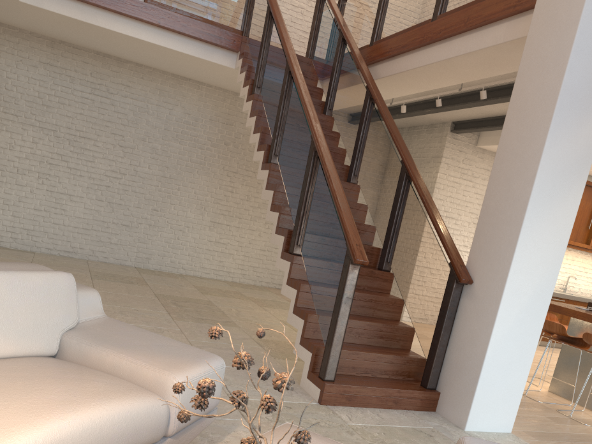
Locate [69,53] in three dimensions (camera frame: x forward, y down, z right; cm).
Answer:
(806, -222, -304)

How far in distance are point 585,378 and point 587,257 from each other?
207 inches

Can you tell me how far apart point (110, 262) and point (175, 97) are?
2.61 meters

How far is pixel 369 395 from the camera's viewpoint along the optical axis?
3854mm

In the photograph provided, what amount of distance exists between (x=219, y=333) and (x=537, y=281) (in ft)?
10.4

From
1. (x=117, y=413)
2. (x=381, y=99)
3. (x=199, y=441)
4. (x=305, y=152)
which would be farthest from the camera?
(x=381, y=99)

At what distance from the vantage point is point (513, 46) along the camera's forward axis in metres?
4.74

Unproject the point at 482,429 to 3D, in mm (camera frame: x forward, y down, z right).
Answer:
(3831, 1488, 1357)

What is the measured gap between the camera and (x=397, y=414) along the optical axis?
3.83 metres

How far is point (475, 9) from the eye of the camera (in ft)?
16.6

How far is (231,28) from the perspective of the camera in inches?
290

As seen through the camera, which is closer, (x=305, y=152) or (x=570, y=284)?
(x=305, y=152)

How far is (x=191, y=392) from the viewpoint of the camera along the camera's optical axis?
2305 mm

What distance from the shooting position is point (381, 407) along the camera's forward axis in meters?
3.90

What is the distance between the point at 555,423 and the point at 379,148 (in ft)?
9.78

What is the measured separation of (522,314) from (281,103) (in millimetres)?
3045

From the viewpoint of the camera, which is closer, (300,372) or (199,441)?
(199,441)

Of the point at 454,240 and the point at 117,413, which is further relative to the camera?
the point at 454,240

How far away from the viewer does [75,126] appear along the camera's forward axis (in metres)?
8.14

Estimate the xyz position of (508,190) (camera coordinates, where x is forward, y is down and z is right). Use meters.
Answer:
(3.97, -0.21, 1.47)

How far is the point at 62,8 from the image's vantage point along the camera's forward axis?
6.72 metres

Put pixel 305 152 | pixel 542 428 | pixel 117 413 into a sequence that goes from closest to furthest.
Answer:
1. pixel 117 413
2. pixel 542 428
3. pixel 305 152

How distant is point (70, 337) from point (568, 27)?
352cm
